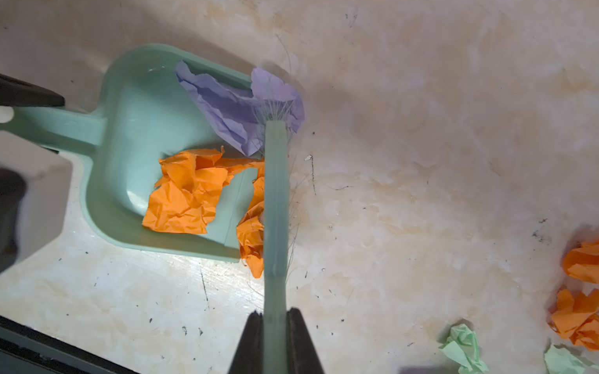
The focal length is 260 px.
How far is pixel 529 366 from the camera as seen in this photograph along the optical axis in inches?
13.11

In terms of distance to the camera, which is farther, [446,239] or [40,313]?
[446,239]

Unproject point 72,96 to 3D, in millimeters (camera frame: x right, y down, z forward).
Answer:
(-180, -67, 188)

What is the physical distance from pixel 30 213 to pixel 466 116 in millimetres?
321

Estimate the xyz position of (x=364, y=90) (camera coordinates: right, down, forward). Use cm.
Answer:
(5.7, -8.3, 24.3)

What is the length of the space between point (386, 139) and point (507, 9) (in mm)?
165

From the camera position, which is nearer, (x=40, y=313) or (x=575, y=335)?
(x=40, y=313)

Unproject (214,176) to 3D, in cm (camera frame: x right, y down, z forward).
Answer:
(-6.7, -0.8, 20.0)

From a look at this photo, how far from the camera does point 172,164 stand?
0.634 ft

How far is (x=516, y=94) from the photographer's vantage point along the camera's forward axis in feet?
0.918

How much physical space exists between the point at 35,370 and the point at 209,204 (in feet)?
0.667

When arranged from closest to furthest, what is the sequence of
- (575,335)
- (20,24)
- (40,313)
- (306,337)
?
(306,337) → (20,24) → (40,313) → (575,335)

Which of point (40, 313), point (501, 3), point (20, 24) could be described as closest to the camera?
point (20, 24)

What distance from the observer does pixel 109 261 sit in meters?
0.212

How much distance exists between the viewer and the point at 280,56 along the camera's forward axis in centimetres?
22.1

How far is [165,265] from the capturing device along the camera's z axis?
0.224 metres

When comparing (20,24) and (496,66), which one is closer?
(20,24)

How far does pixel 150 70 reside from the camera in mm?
179

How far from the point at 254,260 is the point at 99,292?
137 millimetres

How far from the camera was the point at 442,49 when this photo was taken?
0.255 meters

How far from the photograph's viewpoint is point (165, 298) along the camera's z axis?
22.8cm

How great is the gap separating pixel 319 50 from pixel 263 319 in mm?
211

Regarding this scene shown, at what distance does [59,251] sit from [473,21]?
0.415m
